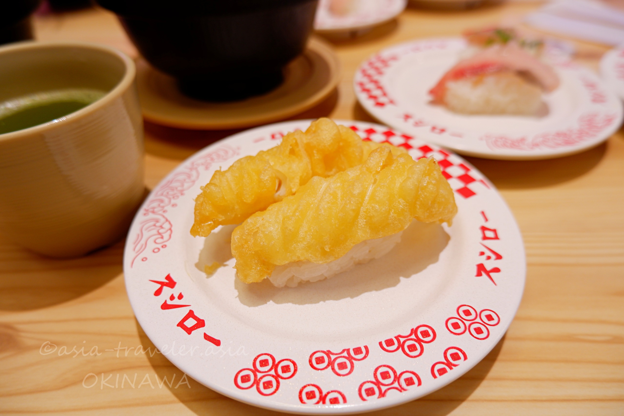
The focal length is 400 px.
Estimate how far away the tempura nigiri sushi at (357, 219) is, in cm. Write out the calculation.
Endpoints: (231, 250), (448, 182)
Real size: about 8.3 cm
Size in the image = sqrt((448 - 231)^2 + (250 - 182)^2) = 227 px
Distance = focal length * real size / size in the image = 400 * 8.3 / 227 = 14.6 cm
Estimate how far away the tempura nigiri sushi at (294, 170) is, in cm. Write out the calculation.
Endpoints: (191, 235), (376, 146)
Real size: about 8.3 cm
Size in the image = sqrt((376 - 191)^2 + (235 - 146)^2) = 205 px
Distance = focal length * real size / size in the image = 400 * 8.3 / 205 = 16.2 cm
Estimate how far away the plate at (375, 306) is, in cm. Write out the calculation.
Endpoints: (124, 266), (525, 266)
Real size: about 16.7 cm
Size in the image = 525 - 124 = 401 px
Distance = focal length * real size / size in the image = 400 * 16.7 / 401 = 16.7 cm
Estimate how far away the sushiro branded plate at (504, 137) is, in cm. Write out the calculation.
Endpoints: (354, 88), (623, 110)
Real size: about 16.9 cm
Size in the image = sqrt((623 - 354)^2 + (110 - 88)^2) = 270 px
Distance = focal length * real size / size in the image = 400 * 16.9 / 270 = 25.0 cm
